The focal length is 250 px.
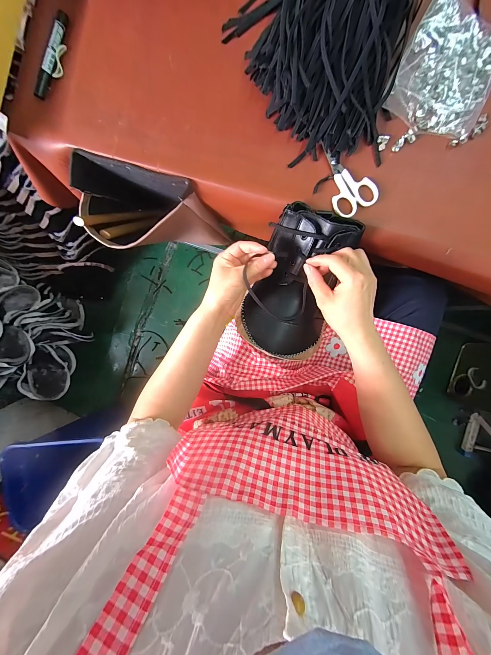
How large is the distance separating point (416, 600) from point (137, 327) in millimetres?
1159

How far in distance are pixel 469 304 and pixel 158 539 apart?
0.72 m

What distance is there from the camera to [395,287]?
0.50 m

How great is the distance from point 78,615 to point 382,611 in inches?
7.45

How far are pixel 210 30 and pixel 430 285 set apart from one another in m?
0.53

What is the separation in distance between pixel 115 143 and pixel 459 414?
1.39 m

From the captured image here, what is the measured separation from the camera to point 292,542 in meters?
0.19

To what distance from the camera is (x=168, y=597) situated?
159 mm

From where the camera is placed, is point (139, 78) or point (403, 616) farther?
point (139, 78)

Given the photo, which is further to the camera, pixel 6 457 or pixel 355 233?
pixel 6 457

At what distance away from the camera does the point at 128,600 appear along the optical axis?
0.508 feet

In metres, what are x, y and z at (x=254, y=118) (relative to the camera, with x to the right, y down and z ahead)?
(0.013, -0.311, 0.371)

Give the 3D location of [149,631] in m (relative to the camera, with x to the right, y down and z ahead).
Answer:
(-0.057, 0.179, 0.147)

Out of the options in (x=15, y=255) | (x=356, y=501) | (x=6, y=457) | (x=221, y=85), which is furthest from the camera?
(x=15, y=255)

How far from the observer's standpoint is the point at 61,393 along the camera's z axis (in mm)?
1031

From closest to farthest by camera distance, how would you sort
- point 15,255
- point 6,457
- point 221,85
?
point 221,85, point 6,457, point 15,255

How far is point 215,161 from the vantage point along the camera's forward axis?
1.268 ft

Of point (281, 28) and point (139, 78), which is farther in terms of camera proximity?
point (139, 78)

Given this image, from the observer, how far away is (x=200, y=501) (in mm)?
204

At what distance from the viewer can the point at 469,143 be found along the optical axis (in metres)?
0.34

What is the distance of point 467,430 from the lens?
1.01 m

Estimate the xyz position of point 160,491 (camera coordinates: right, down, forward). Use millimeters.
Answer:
(-74, 142, 215)

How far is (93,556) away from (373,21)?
61.2 centimetres
